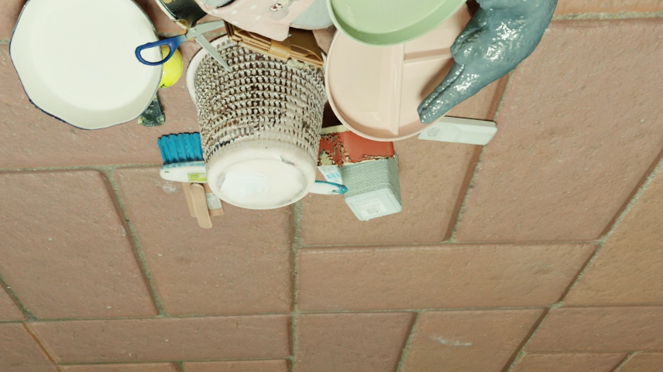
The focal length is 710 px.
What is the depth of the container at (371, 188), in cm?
121.1
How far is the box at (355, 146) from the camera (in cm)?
109.3
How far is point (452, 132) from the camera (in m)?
1.165
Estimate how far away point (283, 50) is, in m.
0.922
